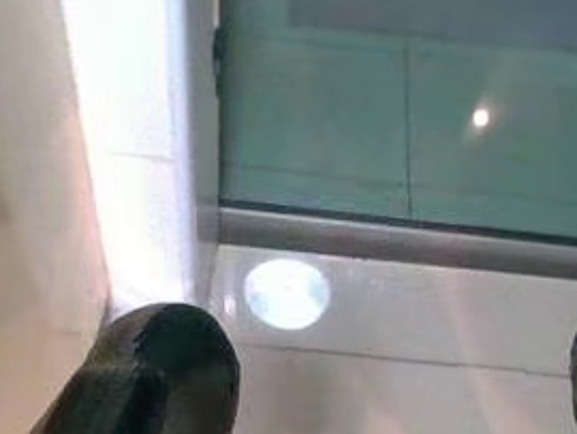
What's the straight distance from the point at [178, 210] over to the point at [419, 199]? Use millimetres.
Answer:
402 millimetres
Depth to the point at [223, 176], please. Use millimetres.
Answer:
1056 millimetres
How much distance separates the camera from the point at [454, 373]? Use millimetres.
Answer:
879 millimetres
